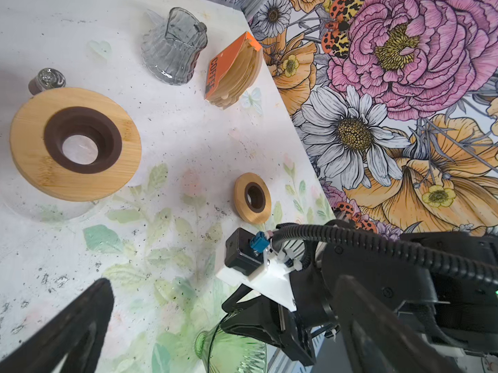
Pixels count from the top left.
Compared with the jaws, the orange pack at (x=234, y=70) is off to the right.
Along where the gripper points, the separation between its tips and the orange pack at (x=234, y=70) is 44 cm.
